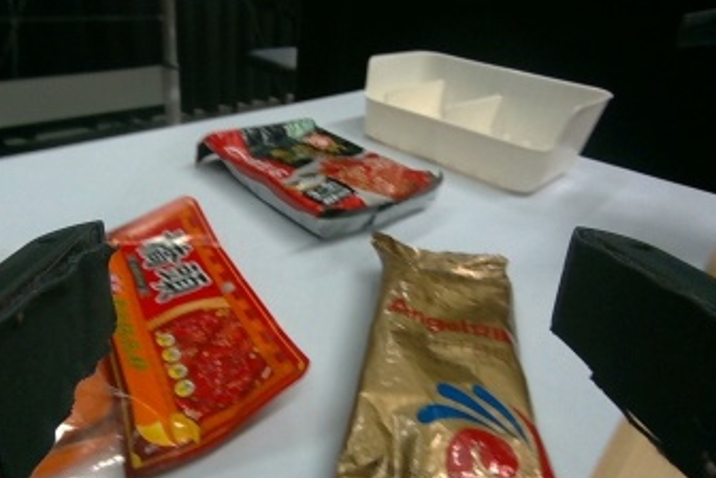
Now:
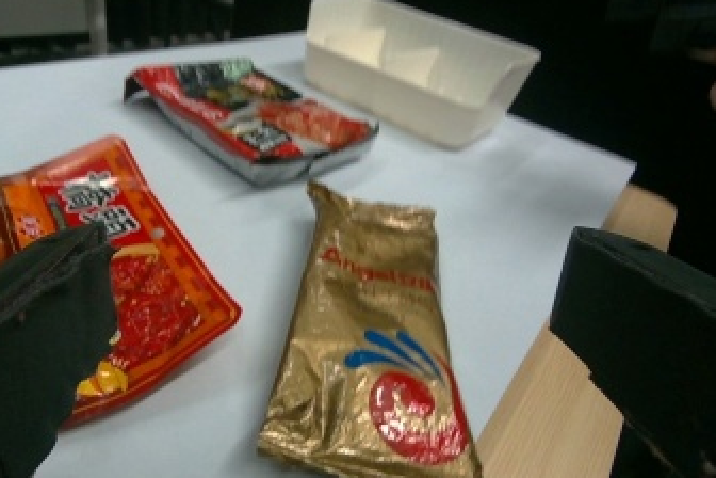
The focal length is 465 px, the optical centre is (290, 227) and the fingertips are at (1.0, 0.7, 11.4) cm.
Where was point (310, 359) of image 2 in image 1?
[380, 413]
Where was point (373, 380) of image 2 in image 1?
[449, 438]
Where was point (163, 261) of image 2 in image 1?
[232, 314]
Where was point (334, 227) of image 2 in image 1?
[400, 277]
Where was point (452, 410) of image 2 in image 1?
[540, 473]
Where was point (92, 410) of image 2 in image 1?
[167, 461]
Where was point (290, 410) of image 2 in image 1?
[362, 467]
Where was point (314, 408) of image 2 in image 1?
[386, 465]
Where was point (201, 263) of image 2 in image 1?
[269, 316]
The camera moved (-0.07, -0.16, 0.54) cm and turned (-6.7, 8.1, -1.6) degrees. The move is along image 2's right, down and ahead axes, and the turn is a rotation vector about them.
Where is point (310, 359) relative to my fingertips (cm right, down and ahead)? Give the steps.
Match in image 1: (380, 413)
Lens distortion: small
Corrected for the turn = (380, 413) rotated by (6.7, -8.1, 1.6) degrees = (307, 351)
Shift in y = 351 - 359 = -8 px, too small to triangulate
Depth by eye: about 20.2 cm
Right of the camera = (x - centre x) * depth / focal length = (310 - 290) * 20.2 / 465 = 0.9 cm
Down from the camera = (y - centre y) * depth / focal length = (359 - 227) * 20.2 / 465 = 5.7 cm
Offset = (right, down, depth) - fingertips = (0.9, 5.7, 20.2) - (1.0, 0.7, 11.4) = (-0.1, 5.0, 8.8) cm
Is that point where the fingertips would close? no
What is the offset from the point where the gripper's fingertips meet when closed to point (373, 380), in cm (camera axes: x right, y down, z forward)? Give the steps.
Match in image 1: (449, 438)
Lens distortion: small
Corrected for the turn = (449, 438) rotated by (6.7, -8.1, 1.6) degrees = (369, 372)
Shift in y = 372 - 380 = -8 px, too small to triangulate
Depth by eye: about 19.7 cm
Right of the camera = (x - centre x) * depth / focal length = (373 - 290) * 19.7 / 465 = 3.5 cm
Down from the camera = (y - centre y) * depth / focal length = (380 - 227) * 19.7 / 465 = 6.5 cm
Offset = (right, down, depth) - fingertips = (3.5, 6.5, 19.7) - (1.0, 0.7, 11.4) = (2.5, 5.8, 8.3) cm
Is that point where the fingertips would close? no
